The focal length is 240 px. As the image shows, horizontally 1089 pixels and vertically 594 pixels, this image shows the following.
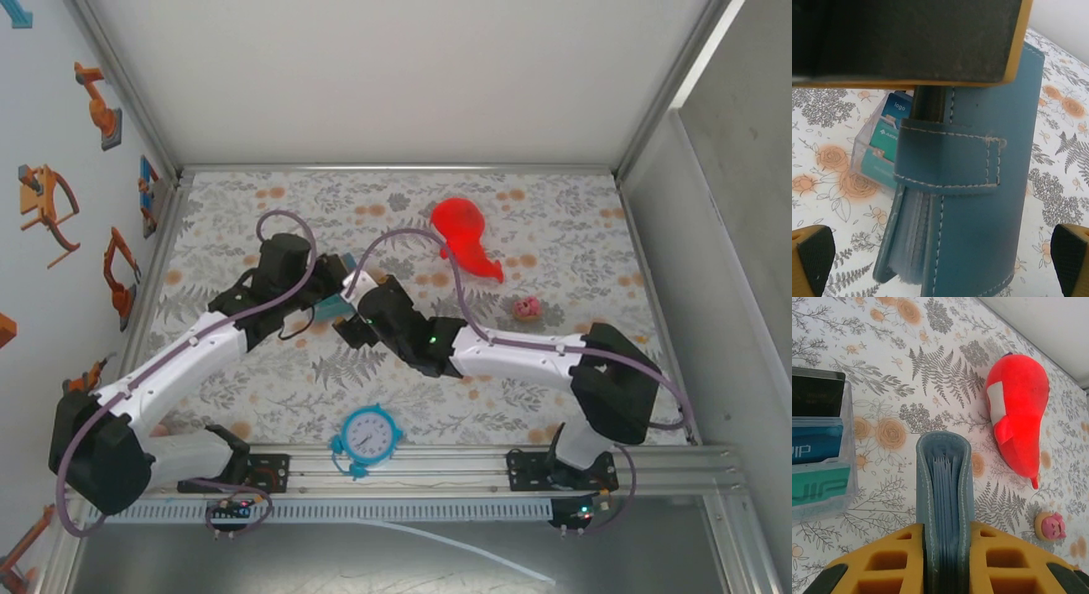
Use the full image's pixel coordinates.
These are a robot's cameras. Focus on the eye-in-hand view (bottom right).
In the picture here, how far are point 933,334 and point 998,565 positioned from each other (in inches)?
14.85

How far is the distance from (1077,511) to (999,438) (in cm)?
34.7

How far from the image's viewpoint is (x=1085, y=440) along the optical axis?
0.669 m

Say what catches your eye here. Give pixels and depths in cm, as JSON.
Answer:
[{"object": "slate-blue card holder", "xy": [944, 482], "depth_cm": 10.2}, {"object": "teal VIP card", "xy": [799, 489], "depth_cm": 19.7}, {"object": "blue VIP card", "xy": [795, 448], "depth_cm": 19.4}, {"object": "floral counter", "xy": [932, 371], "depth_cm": 36.4}, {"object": "black card", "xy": [795, 393], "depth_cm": 18.7}]

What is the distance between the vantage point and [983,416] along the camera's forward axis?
417 mm

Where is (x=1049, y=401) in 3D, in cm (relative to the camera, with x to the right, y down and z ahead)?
(26.1, -10.6, 58.2)

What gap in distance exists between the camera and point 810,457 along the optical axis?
20.4 centimetres

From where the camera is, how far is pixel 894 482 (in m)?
0.291

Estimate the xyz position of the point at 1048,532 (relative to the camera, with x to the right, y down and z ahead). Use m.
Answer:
(0.190, 0.154, 0.424)

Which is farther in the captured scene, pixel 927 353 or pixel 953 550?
pixel 927 353

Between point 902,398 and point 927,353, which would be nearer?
point 902,398

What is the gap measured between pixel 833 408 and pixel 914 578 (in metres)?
0.186

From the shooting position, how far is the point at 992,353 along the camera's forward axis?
18.61 inches

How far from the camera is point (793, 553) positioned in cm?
21.7

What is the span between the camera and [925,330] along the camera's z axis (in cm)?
37.4

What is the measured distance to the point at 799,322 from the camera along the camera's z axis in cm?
26.0

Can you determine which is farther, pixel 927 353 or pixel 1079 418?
pixel 1079 418

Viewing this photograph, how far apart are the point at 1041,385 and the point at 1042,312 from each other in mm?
309
